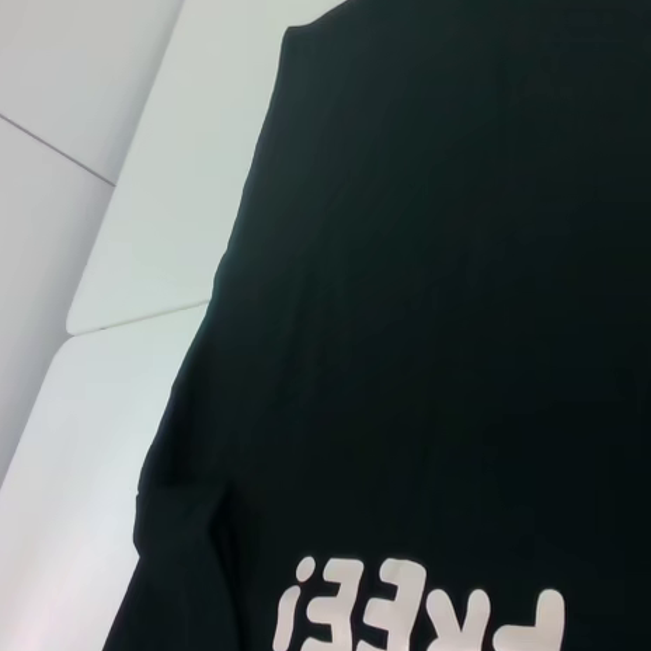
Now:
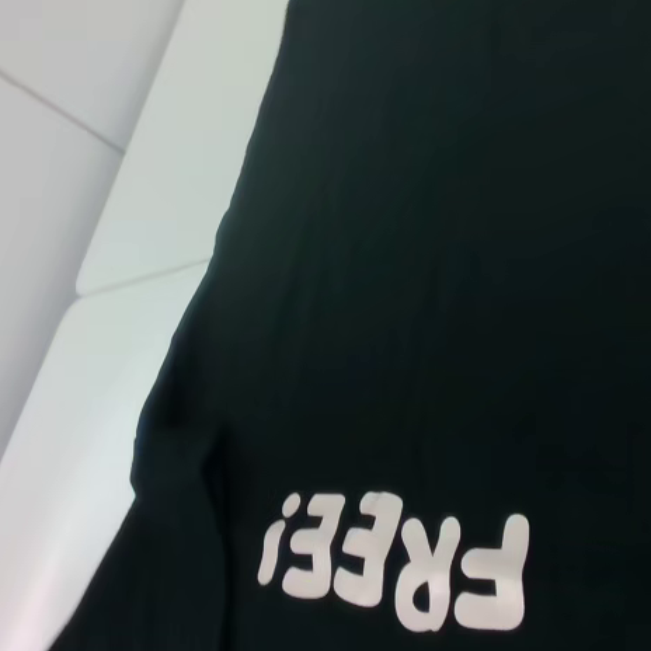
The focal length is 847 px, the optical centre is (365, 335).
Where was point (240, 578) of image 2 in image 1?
[253, 648]
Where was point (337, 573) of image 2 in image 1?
[358, 646]
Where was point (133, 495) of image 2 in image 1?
[138, 557]
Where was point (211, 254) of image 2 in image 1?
[209, 298]
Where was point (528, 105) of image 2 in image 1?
[538, 153]
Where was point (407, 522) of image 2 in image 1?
[432, 593]
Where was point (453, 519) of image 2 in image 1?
[481, 592]
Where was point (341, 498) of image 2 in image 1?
[359, 564]
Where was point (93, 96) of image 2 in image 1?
[80, 130]
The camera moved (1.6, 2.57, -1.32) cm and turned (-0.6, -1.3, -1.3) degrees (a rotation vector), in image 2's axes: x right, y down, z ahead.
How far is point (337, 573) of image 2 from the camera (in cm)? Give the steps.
Same point in image 1: (358, 646)
Lens distortion: small
With the camera's turn undone = (358, 646) rotated by (0.6, 1.3, 1.3) degrees = (370, 636)
Parallax in y = 636 − 573 = 63 px
Pixels from centre = 636 − 335 = 301 px
Depth = (focal length × move down − pixels from centre × move ahead) ÷ parallax = (847 × 2.57 − 301 × (-1.32)) ÷ 63 = (2176.79 − (-397.32)) ÷ 63 = 2574.11 ÷ 63 = 40.9 cm
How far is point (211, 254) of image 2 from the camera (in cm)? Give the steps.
Same point in image 1: (209, 298)
Lens distortion: small
With the camera's turn undone = (209, 298) rotated by (0.6, 1.3, 1.3) degrees = (230, 286)
Parallax in y = 286 − 254 = 32 px
Pixels from centre = 286 − 335 = -49 px
Depth = (focal length × move down − pixels from centre × move ahead) ÷ parallax = (847 × 2.57 − (-49) × (-1.32)) ÷ 32 = (2176.79 − 64.68) ÷ 32 = 2112.11 ÷ 32 = 66.0 cm
